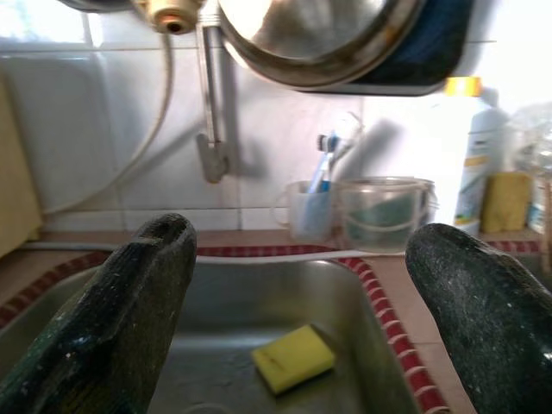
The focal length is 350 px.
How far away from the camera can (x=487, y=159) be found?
45.2 cm

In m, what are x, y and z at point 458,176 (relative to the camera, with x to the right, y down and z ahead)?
(0.226, -0.035, 0.437)

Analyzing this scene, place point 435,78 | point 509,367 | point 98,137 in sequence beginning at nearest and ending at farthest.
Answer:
point 509,367 → point 435,78 → point 98,137

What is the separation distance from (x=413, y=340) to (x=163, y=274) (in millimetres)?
297

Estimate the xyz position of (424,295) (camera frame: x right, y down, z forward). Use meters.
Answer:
(0.039, 0.025, 0.094)

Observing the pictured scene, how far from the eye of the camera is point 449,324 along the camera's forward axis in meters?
0.08

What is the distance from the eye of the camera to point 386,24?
40.9 centimetres

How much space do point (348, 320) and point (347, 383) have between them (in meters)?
0.08

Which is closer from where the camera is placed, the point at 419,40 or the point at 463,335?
the point at 463,335

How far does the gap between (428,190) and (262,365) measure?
0.33 meters

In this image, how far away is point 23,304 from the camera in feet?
1.27

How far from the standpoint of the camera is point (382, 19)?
0.40 meters

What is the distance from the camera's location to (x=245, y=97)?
19.64 inches

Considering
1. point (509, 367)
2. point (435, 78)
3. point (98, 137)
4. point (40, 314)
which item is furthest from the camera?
point (98, 137)

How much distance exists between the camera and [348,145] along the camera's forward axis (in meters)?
0.45

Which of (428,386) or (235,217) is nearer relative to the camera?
(428,386)

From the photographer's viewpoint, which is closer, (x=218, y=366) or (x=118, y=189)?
(x=218, y=366)

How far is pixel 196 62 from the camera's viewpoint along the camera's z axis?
48.0 cm

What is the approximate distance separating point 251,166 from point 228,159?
0.04m

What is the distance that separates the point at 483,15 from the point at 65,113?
0.60 metres

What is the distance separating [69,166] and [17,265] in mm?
157

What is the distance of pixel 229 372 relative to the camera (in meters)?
0.48

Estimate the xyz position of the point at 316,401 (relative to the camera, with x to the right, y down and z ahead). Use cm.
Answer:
(4.5, 24.7, 43.1)
